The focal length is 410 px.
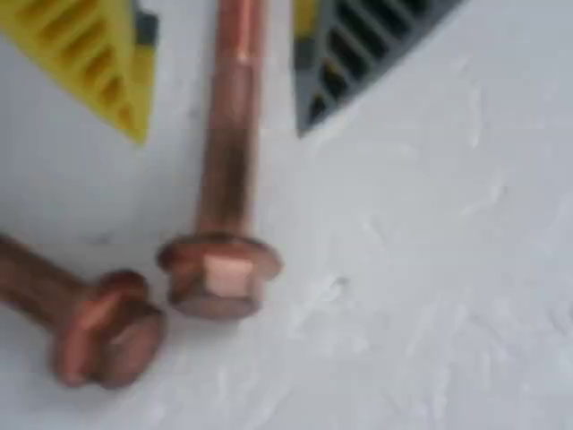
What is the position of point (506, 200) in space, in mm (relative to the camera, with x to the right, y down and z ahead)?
(89, -4, 159)

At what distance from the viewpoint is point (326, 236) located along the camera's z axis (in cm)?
15.6

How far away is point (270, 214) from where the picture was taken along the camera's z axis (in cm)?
15.3

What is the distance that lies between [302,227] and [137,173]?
0.06 metres

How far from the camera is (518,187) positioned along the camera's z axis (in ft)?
0.52

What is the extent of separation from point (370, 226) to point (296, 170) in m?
0.04

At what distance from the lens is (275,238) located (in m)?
0.15

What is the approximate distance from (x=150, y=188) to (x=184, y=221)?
1.7 centimetres

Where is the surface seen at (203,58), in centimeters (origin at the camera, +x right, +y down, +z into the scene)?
(-2.5, -5.1, 13.9)

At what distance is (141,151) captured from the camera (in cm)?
14.6

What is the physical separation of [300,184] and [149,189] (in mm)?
55

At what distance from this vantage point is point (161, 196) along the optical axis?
5.90 inches

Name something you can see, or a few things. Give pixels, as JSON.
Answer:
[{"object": "copper bolt", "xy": [224, 234]}]

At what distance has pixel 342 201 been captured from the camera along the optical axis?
0.503ft

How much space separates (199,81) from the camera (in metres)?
0.14
